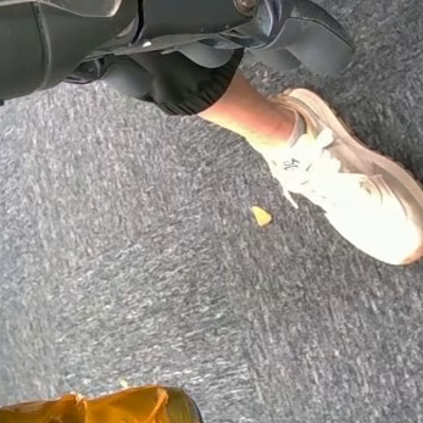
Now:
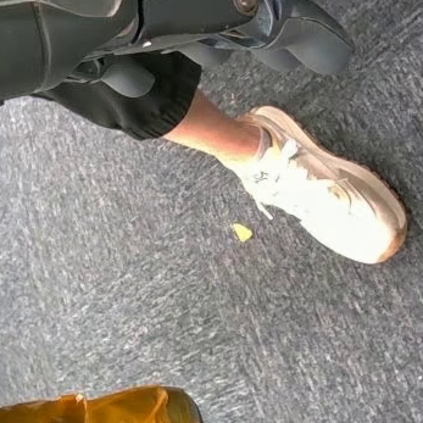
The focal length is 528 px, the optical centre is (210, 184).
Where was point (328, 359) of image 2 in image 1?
[337, 354]
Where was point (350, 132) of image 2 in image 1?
[387, 125]
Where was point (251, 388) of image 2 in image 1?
[253, 373]
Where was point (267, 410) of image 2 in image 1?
[267, 397]
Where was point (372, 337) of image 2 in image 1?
[385, 338]
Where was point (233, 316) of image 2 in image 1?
[242, 299]
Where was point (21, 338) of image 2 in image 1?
[22, 294]
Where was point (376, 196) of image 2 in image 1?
[408, 196]
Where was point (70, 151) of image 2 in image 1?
[89, 112]
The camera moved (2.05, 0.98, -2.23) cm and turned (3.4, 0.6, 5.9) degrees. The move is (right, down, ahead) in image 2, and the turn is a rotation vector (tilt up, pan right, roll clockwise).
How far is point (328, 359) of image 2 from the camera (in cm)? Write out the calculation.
In image 1: (337, 354)
Lens distortion: small
Corrected for the turn = (337, 354) rotated by (-3.4, -0.6, -5.9) degrees = (352, 375)
Shift in x = 352 - 328 = 24 px
Pixels from centre = 352 - 210 = 142 px
Depth = (focal length * move right - pixels from centre * move ahead) / shift = (528 * 2.05 - 142 * (-2.23)) / 24 = (1082.4 - (-316.66)) / 24 = 1399.06 / 24 = 58.3 cm
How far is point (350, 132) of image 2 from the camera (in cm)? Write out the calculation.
In image 1: (387, 125)
Lens distortion: small
Corrected for the turn = (387, 125) rotated by (-3.4, -0.6, -5.9) degrees = (375, 139)
Shift in x = 375 - 350 = 25 px
Pixels from centre = 375 - 210 = 165 px
Depth = (focal length * move right - pixels from centre * move ahead) / shift = (528 * 2.05 - 165 * (-2.23)) / 25 = (1082.4 - (-367.95)) / 25 = 1450.35 / 25 = 58.0 cm
